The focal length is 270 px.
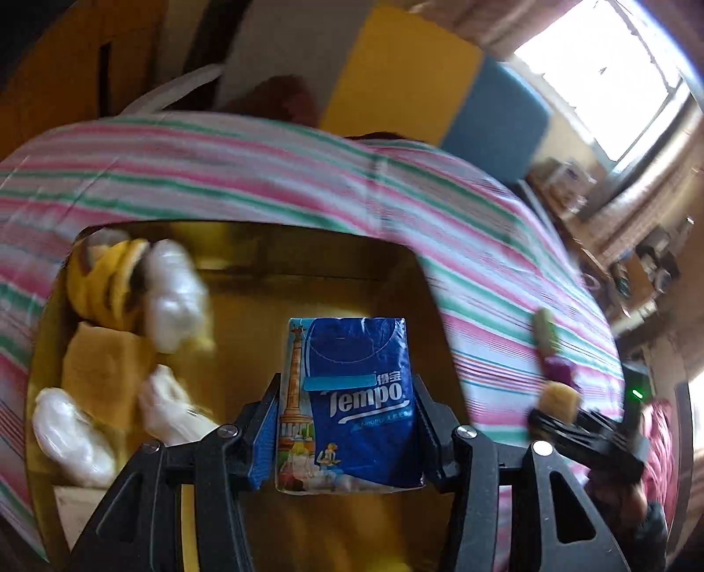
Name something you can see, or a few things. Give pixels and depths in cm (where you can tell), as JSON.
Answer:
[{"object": "blue Tempo tissue pack", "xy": [352, 400], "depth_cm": 9.5}, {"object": "open gold-lined box", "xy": [308, 281], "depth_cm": 22.8}, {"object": "yellow striped plush toy", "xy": [110, 281]}]

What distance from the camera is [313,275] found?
22.9 centimetres

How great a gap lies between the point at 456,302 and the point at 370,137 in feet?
1.251

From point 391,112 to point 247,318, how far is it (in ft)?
2.622

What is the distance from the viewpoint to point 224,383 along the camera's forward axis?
0.167 m

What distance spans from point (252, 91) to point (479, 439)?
37.44 inches

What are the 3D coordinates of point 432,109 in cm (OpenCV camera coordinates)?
(26.8, -61.9, 64.8)

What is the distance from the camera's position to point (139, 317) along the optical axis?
0.132 meters

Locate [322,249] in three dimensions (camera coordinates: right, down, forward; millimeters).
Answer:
(-18, -46, 207)

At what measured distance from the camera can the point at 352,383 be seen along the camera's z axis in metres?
0.098

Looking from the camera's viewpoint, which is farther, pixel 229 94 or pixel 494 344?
pixel 229 94

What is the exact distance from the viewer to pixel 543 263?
445mm

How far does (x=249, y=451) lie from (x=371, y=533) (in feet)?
0.484

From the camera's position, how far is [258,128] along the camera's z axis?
316mm

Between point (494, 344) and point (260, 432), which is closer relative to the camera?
point (260, 432)

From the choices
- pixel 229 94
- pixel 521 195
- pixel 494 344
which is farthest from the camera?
pixel 521 195

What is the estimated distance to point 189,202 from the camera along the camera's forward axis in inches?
8.89

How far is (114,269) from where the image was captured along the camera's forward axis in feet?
0.408
